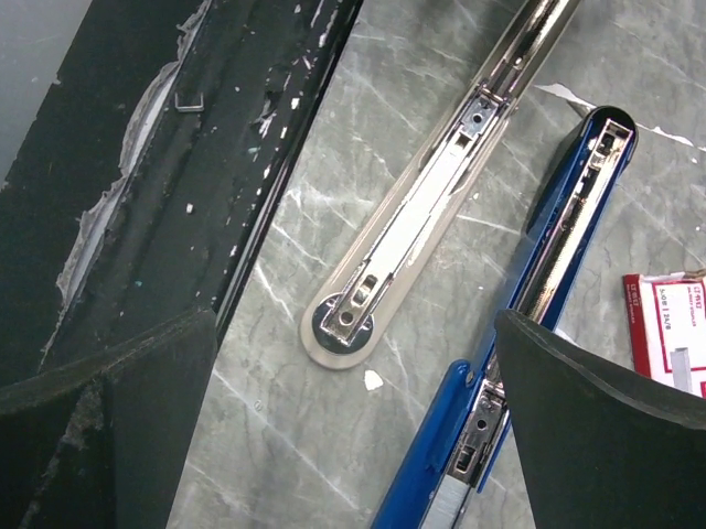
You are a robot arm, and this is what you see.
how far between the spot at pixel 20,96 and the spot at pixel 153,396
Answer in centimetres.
Roughly 20.6 centimetres.
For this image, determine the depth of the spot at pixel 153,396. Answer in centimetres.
Roughly 11.1 centimetres.
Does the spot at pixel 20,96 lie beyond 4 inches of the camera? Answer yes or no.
Yes.
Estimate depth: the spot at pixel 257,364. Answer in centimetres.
Roughly 22.7 centimetres.
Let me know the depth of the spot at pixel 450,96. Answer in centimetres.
Roughly 24.6 centimetres.
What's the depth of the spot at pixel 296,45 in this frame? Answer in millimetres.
Roughly 247 millimetres.
